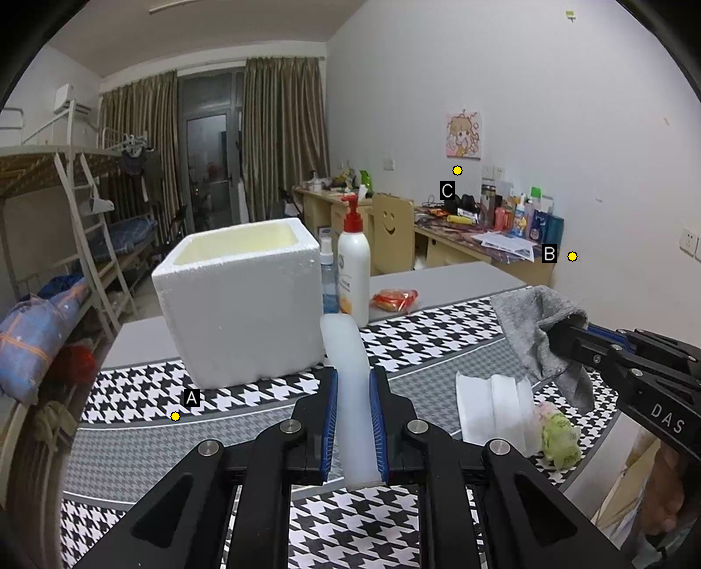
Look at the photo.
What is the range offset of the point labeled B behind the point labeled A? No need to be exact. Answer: Approximately 26 inches.
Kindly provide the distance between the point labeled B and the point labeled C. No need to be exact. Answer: Approximately 36 inches.
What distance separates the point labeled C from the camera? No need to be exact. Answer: Approximately 58 inches.
